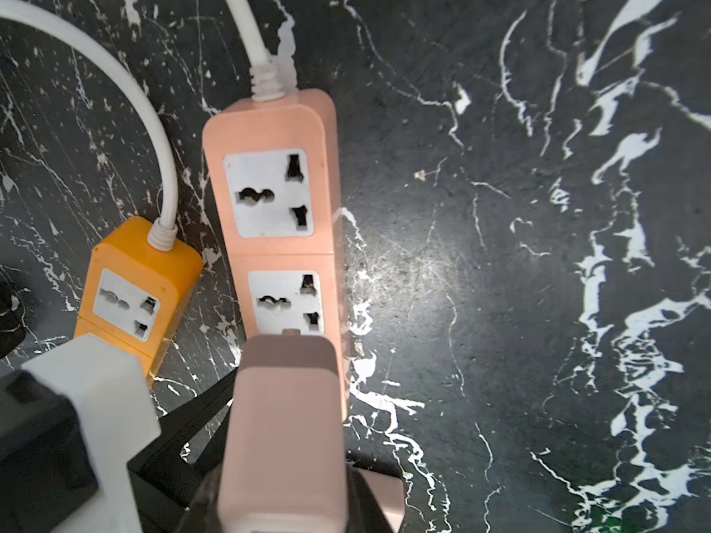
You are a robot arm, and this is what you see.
[request] How far away from the viewer does the spot at pixel (372, 479) sit?
[reply] approximately 26.6 cm
[request] Give the 3D distance separating the spot at pixel (469, 416) and the spot at pixel (614, 494).
[reply] approximately 10.3 cm
[request] Estimate the camera's range to the spot at pixel (184, 138).
[reply] approximately 16.9 cm
[request] The spot at pixel (523, 256) vs the spot at pixel (469, 416), which is nearer the lens?
[reply] the spot at pixel (523, 256)
[request] What's the camera depth reading for the spot at pixel (299, 16)?
[reply] approximately 14.6 cm
[request] Let me know the depth of the spot at pixel (579, 368).
[reply] approximately 21.9 cm
[request] What distance is the spot at pixel (614, 494) from the camera at?
[reply] approximately 26.3 cm
